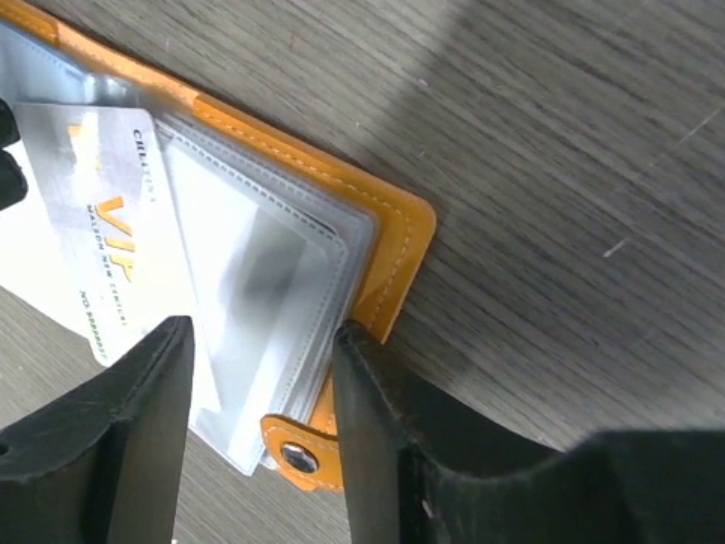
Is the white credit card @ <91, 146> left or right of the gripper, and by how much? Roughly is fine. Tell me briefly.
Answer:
4 cm left, approximately.
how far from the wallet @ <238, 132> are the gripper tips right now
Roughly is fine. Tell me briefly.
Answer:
Roughly 5 cm.
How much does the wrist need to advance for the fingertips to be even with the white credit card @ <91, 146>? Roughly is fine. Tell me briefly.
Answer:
4 cm or so.
